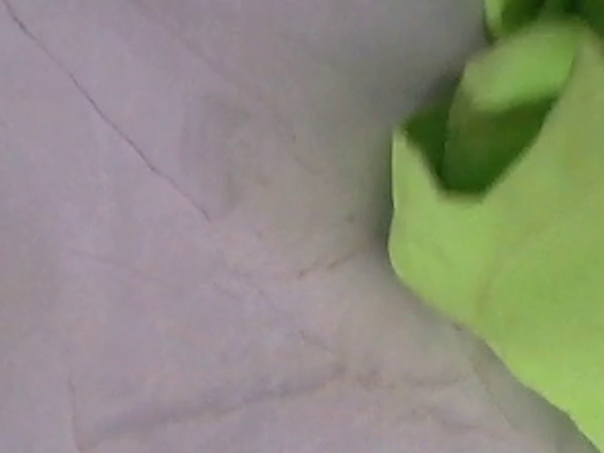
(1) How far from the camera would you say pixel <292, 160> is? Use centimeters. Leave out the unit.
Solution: 17
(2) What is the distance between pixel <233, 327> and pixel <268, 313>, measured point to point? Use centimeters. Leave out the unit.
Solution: 1
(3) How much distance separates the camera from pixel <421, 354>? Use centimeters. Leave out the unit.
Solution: 21
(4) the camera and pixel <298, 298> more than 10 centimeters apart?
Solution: yep
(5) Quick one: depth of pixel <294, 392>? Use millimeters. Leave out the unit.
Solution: 182
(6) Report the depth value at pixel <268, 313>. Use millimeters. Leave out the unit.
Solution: 175
